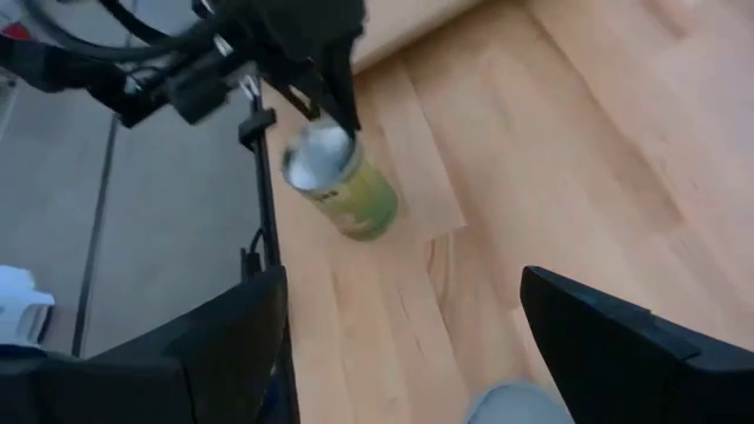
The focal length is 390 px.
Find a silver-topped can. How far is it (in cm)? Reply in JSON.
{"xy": [328, 171], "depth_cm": 29.5}
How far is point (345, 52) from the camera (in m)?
0.248
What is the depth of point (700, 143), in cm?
27.6
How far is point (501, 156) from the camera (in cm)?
34.0
